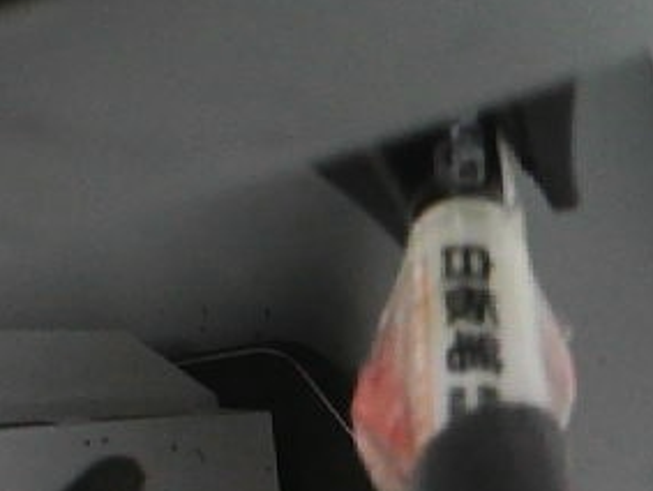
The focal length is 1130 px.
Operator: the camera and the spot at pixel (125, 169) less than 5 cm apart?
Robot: nope
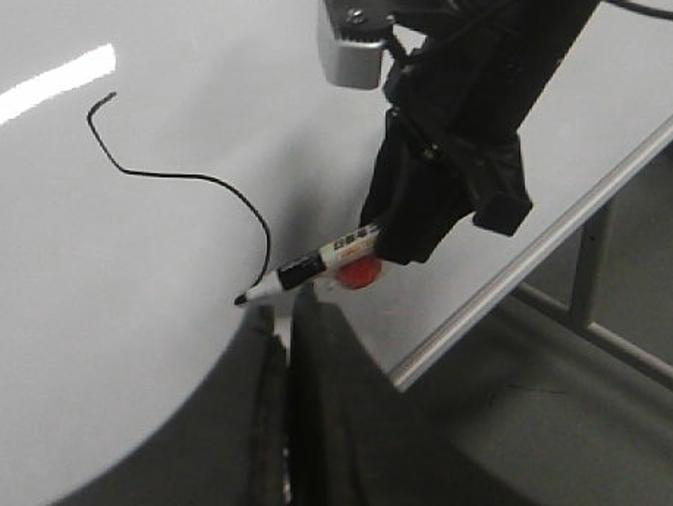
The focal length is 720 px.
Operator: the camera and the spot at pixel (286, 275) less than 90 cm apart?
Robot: yep
